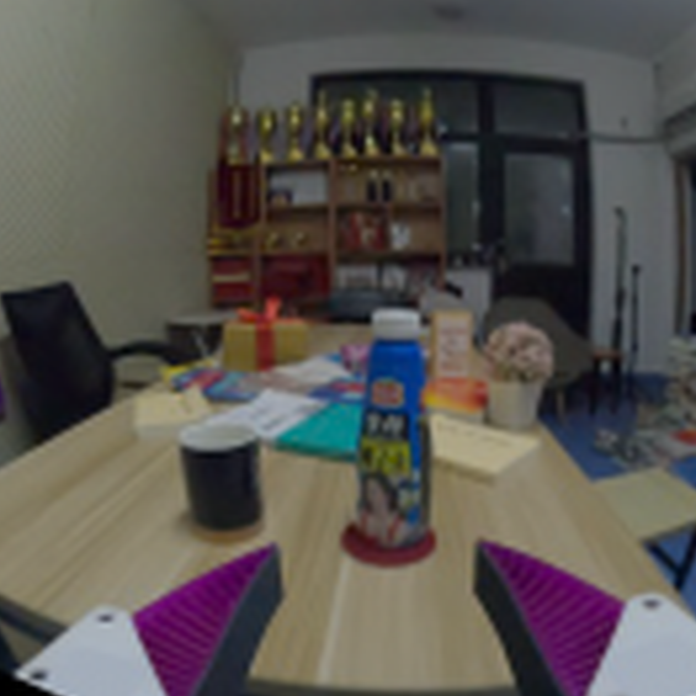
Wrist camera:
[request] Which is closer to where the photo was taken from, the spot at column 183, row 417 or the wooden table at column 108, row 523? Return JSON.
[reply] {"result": "wooden table at column 108, row 523"}
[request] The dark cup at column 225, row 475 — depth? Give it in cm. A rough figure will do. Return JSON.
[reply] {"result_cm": 41}
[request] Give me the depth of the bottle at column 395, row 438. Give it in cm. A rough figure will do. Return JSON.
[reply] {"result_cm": 38}
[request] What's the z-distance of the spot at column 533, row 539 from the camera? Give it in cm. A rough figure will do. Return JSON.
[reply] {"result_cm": 40}
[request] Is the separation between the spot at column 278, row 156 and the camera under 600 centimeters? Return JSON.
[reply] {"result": true}
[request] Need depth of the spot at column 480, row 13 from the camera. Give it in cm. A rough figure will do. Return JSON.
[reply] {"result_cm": 275}
